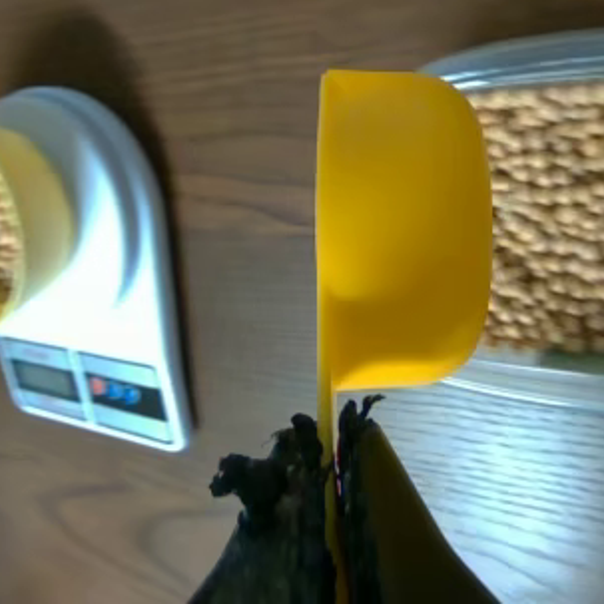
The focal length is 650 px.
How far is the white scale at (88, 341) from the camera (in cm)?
41.4
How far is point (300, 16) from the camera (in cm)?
30.8
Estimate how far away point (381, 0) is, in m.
0.288
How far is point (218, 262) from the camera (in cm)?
36.4
